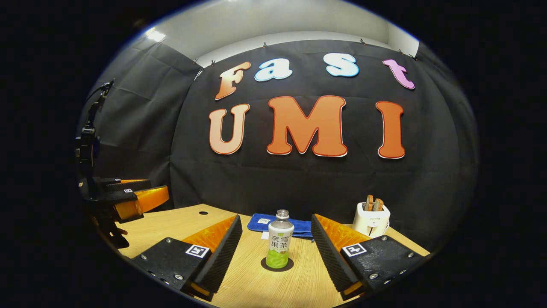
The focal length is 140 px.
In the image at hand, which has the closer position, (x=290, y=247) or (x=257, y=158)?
(x=290, y=247)

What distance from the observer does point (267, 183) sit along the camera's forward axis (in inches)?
23.63

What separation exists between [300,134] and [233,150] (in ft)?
1.11

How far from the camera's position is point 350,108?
1.586ft

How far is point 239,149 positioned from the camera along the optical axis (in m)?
0.66

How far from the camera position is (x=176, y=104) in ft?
2.82

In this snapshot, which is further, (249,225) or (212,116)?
(212,116)

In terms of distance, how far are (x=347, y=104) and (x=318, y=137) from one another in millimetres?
220

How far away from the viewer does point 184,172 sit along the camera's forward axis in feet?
2.57

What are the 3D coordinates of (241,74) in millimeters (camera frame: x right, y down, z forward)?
(-225, -643, 748)

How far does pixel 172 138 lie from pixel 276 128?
828 millimetres

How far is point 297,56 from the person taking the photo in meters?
0.62

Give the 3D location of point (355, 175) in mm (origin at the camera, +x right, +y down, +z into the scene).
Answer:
(319, 77, 468)

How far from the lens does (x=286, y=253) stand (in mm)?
244

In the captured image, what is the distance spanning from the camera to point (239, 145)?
655 mm

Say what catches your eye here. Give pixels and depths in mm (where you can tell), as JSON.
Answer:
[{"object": "bottle", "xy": [279, 240], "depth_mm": 233}, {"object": "dark round coaster", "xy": [277, 269]}, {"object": "toaster", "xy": [372, 219], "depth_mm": 291}, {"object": "cloth", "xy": [260, 223], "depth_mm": 507}]

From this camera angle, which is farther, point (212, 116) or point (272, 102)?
point (212, 116)

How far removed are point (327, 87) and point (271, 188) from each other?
1.943ft
